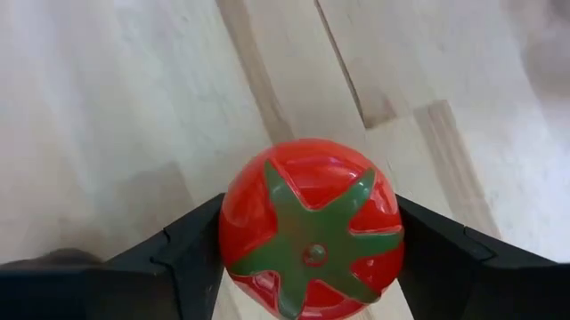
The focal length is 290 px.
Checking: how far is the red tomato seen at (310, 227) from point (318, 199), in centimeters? 0.7 centimeters
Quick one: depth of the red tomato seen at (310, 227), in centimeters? 7.4 centimeters
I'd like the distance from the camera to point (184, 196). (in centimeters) 13.3 centimeters
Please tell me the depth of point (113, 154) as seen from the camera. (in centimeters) 13.1 centimeters
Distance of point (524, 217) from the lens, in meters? 0.142 meters
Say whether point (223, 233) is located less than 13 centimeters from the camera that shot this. Yes
